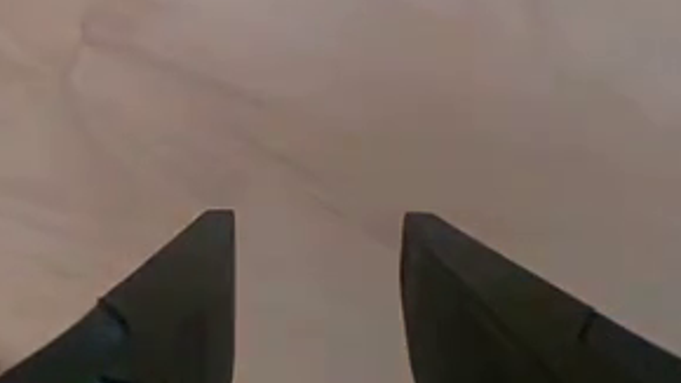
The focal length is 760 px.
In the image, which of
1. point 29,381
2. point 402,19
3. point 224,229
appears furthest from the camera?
point 402,19

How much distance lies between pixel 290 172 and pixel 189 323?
9.6cm

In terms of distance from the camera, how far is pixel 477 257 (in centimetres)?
9.3

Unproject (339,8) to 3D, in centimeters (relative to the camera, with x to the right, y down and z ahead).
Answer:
(-0.1, -3.8, 15.6)

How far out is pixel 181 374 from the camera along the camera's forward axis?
64 millimetres

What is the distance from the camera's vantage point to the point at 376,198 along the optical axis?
165mm

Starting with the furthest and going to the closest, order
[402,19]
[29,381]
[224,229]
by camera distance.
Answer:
[402,19] > [224,229] > [29,381]

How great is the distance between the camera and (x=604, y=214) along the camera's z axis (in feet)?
0.54

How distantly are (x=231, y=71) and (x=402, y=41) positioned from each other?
3.7 cm

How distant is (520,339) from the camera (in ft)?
0.24

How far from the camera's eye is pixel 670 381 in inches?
2.65

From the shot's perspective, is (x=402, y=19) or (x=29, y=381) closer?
(x=29, y=381)

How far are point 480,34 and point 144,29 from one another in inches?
2.80

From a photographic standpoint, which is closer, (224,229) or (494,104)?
(224,229)

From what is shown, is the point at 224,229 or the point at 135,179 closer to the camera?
the point at 224,229

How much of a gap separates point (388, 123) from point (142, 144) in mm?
55

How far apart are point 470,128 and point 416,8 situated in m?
0.03

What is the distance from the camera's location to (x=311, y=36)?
158 mm

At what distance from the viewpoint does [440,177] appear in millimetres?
164

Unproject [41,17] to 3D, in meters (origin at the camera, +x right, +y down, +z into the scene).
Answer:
(-0.067, -0.039, 0.161)

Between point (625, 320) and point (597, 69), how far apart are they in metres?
0.05

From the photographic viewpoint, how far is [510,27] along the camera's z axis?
156 millimetres

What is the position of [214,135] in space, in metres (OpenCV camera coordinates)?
(-0.028, -0.012, 0.165)
